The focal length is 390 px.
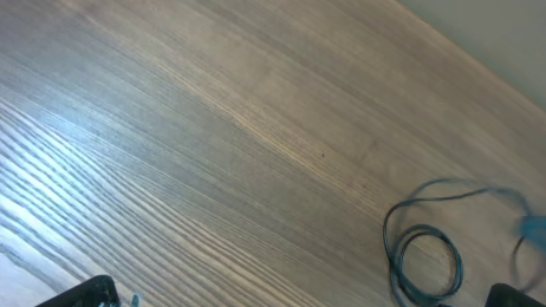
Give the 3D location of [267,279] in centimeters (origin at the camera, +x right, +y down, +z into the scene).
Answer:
(-0.5, 12.9, 39.1)

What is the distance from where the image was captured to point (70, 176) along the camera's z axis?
0.380 meters

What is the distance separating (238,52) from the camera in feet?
1.635

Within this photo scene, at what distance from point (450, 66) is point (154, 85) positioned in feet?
1.527

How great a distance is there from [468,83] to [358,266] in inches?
15.13

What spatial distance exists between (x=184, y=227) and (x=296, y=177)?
0.137 m

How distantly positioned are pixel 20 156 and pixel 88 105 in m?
0.078

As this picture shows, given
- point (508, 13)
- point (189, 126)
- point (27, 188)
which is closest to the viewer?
point (27, 188)

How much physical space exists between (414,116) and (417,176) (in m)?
0.096

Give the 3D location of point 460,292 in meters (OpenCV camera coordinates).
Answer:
(0.231, 0.171, 0.447)

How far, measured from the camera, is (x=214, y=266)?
38.2cm

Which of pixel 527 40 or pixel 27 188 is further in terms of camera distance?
pixel 527 40

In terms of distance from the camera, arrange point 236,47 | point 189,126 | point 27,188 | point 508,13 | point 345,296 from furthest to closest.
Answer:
point 508,13
point 236,47
point 189,126
point 345,296
point 27,188

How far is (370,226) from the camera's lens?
0.450 m

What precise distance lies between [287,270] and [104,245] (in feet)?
0.584

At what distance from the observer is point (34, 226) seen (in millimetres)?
355

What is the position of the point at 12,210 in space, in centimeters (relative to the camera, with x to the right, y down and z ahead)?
(-22.9, 5.1, 35.5)

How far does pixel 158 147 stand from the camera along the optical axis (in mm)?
417

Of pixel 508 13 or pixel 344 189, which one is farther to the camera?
pixel 508 13

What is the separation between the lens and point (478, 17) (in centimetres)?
60.7

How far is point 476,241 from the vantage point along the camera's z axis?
0.485 meters

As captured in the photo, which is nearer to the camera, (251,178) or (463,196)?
(251,178)

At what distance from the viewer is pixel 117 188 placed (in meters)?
0.387
